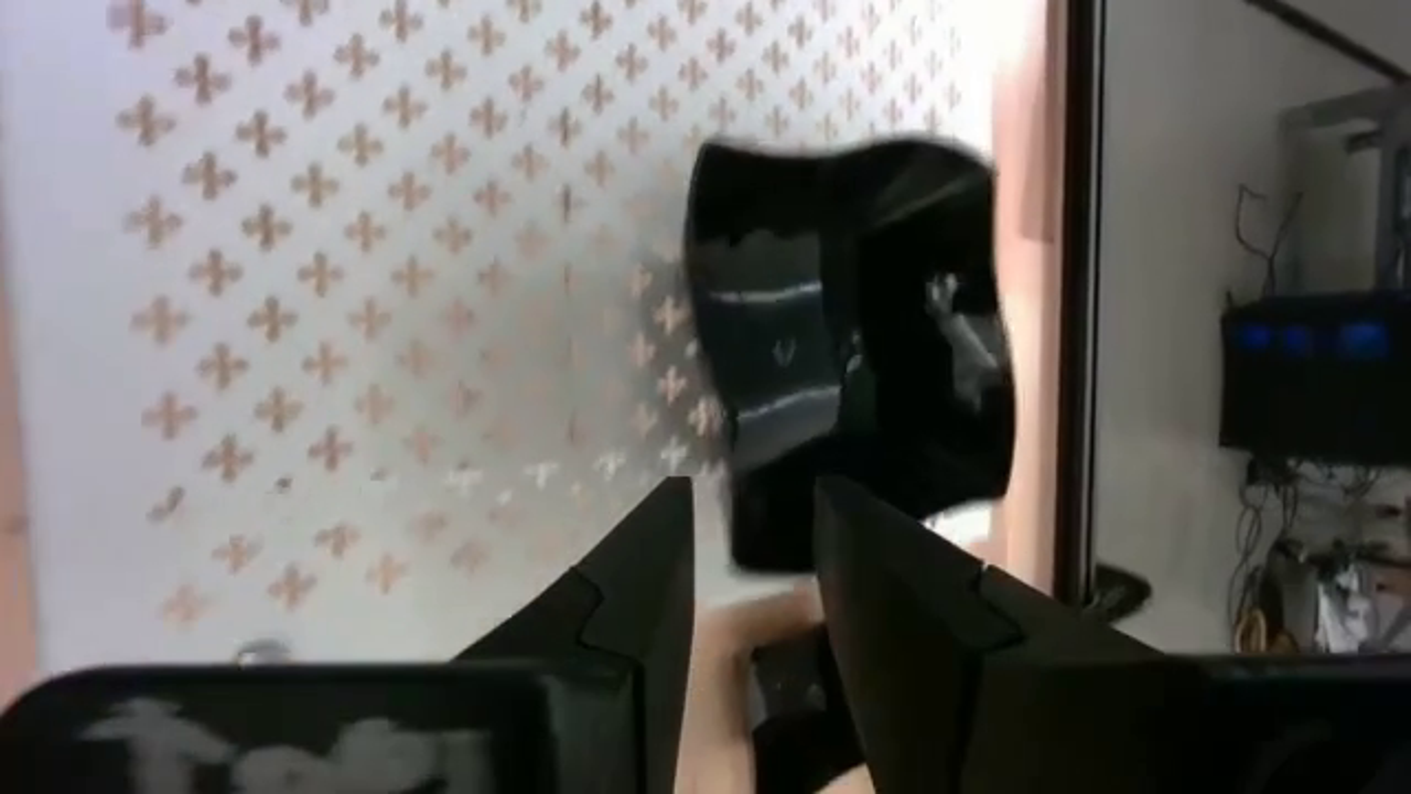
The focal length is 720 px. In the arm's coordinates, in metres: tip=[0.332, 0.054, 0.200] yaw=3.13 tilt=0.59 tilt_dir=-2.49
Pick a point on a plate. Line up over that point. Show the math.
Plate: pixel (856, 342)
Going straight down, the gripper lands at: (622, 471)
Error right in the picture ≈ 0.049 m
Error up in the picture ≈ 0.030 m
Picture right, in the arm's axes = (cos(yaw), sin(yaw)) = (cos(3.13), sin(3.13)) = (-1.000, 0.012)
Picture up, in the arm's axes = (-sin(yaw), cos(yaw)) = (-0.012, -1.000)
Move = error right * picture right + error up * picture up = 0.049 * (-1.000, 0.012) + 0.030 * (-0.012, -1.000) = (-0.049, -0.029) m
Target = tip + move = (0.332, 0.054) + (-0.049, -0.029) = (0.283, 0.025) m
Distance to move = sqrt((-0.049)^2 + (-0.029)^2) = 0.057 m
Lined up already (within 0.02 m)? 0.057 >= 0.02, so no
